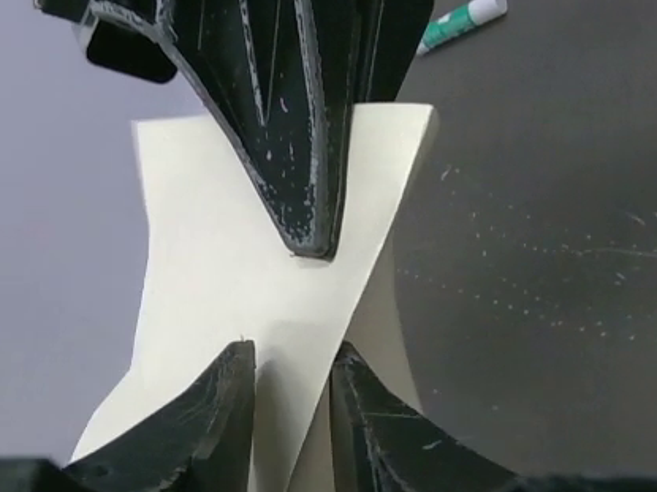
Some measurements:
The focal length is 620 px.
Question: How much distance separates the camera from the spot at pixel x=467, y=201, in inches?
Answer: Approx. 18.3 in.

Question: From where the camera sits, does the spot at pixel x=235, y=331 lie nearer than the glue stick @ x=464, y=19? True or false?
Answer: True.

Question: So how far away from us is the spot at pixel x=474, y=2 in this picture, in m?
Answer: Approx. 0.504 m.

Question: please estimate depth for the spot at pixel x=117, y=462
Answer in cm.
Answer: Approx. 7.5 cm.

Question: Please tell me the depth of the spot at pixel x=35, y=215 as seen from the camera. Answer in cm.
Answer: Approx. 68.2 cm.

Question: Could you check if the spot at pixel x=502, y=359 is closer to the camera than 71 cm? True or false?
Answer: True.

